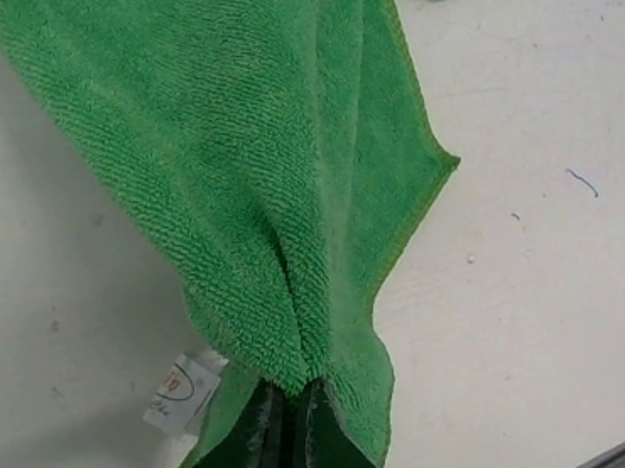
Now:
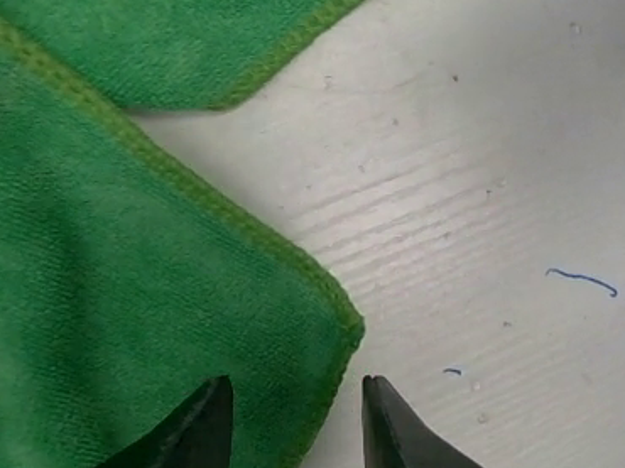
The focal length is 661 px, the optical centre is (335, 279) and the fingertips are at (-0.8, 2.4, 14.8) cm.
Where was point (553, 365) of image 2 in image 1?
[564, 230]
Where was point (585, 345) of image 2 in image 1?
[580, 222]
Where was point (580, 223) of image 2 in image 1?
[583, 148]
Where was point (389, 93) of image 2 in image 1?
[505, 42]
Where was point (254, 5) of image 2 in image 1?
out of view
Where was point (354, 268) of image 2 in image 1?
[476, 136]
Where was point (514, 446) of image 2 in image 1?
[540, 276]
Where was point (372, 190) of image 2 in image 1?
[490, 93]
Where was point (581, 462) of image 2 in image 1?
[571, 297]
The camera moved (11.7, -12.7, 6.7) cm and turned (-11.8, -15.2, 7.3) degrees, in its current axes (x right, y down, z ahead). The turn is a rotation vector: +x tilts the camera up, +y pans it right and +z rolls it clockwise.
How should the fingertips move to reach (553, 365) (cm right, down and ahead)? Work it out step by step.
In image 1: (564, 230)
Lens distortion: small
With the camera's turn undone = (564, 230) rotated by (11.8, 15.2, -7.3) degrees = (783, 23)
Disparity in y = 23 - 365 = -342 px
Pixels from centre = 23 - 279 = -256 px
Depth = (focal length * move down - pixels from centre * move ahead) / disparity = (661 * (-12.7) - (-256) * 6.7) / (-342) = (-8394.7 - (-1715.2)) / (-342) = -6679.5 / (-342) = 19.5 cm
Right of the camera = (x - centre x) * depth / focal length = (553 - 335) * 19.5 / 661 = 6.4 cm
Down from the camera = (y - centre y) * depth / focal length = (365 - 279) * 19.5 / 661 = 2.5 cm
From the fingertips = (right, down, depth) - fingertips = (6.4, 2.5, 19.5) - (-0.8, 2.4, 14.8) = (7.2, 0.1, 4.7) cm
Would the fingertips close on that exact spot? no
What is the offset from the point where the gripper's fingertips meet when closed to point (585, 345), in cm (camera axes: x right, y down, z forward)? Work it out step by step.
In image 1: (580, 222)
Lens distortion: small
With the camera's turn undone = (580, 222) rotated by (11.8, 15.2, -7.3) degrees = (805, 9)
Disparity in y = 9 - 345 = -336 px
Pixels from centre = 9 - 279 = -270 px
Depth = (focal length * move down - pixels from centre * move ahead) / disparity = (661 * (-12.7) - (-270) * 6.7) / (-336) = (-8394.7 - (-1809)) / (-336) = -6585.7 / (-336) = 19.6 cm
Right of the camera = (x - centre x) * depth / focal length = (585 - 335) * 19.6 / 661 = 7.4 cm
Down from the camera = (y - centre y) * depth / focal length = (345 - 279) * 19.6 / 661 = 2.0 cm
From the fingertips = (right, down, depth) - fingertips = (7.4, 2.0, 19.6) - (-0.8, 2.4, 14.8) = (8.2, -0.4, 4.8) cm
Would the fingertips close on that exact spot? no
